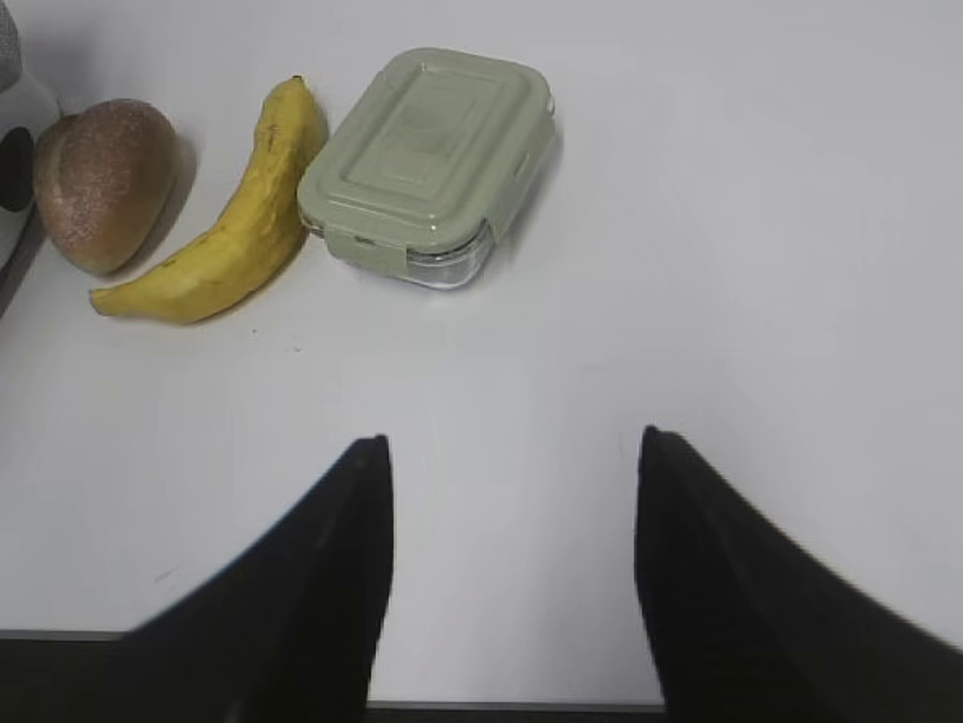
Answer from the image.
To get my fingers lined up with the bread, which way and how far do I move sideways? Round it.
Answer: 21 cm left
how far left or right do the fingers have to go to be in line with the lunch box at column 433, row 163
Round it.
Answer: 3 cm left
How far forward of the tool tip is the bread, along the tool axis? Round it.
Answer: 32 cm
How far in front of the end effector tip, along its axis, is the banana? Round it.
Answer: 32 cm
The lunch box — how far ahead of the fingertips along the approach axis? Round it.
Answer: 30 cm
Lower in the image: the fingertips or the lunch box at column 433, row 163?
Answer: the fingertips
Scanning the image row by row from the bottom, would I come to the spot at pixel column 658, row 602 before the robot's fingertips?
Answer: yes
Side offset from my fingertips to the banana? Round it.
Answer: 14 cm left
